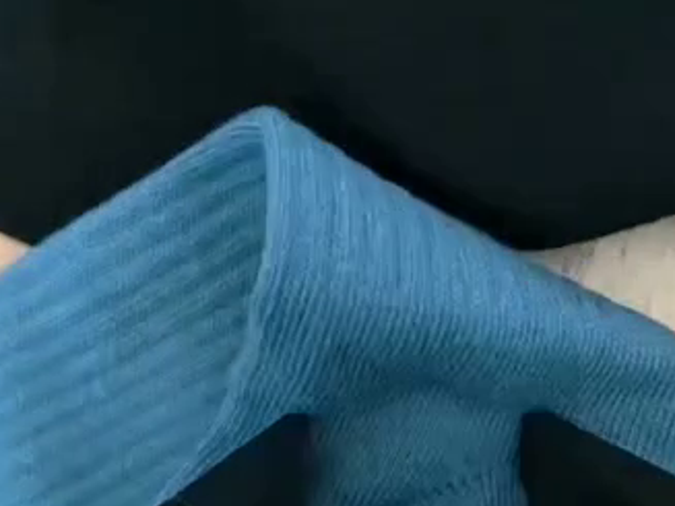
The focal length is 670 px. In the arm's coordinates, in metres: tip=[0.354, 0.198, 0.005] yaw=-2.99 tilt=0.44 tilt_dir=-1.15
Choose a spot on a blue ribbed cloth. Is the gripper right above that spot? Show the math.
Blue ribbed cloth: pixel (368, 383)
Where the gripper would land: (413, 438)
Offset right in the picture ≈ -0.007 m
Offset up in the picture ≈ 0.009 m
Picture right, in the arm's axes = (cos(yaw), sin(yaw)) = (cos(-2.99), sin(-2.99)) = (-0.989, -0.151)
Picture up, in the arm's axes = (-sin(yaw), cos(yaw)) = (0.151, -0.989)
Move = offset right × picture right + offset up × picture up = -0.007 × (-0.989, -0.151) + 0.009 × (0.151, -0.989) = (0.008, -0.008) m
Goal = tip + move = (0.354, 0.198) + (0.008, -0.008) = (0.362, 0.190) m
Length of the move = √(0.008² + (-0.008)²) = 0.011 m
Lined up (within 0.02 m)? 0.011 < 0.02, so yes
